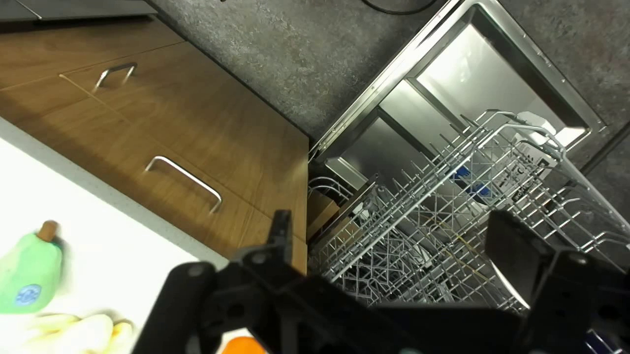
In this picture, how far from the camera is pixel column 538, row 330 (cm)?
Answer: about 7.7 centimetres
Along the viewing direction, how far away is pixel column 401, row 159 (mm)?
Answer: about 1116 millimetres
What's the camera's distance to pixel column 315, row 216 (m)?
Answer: about 0.955 metres
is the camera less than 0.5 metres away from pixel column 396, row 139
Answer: no
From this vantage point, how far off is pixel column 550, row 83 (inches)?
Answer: about 38.2 inches
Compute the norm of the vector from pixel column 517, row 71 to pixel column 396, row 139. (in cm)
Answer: about 36.9 centimetres
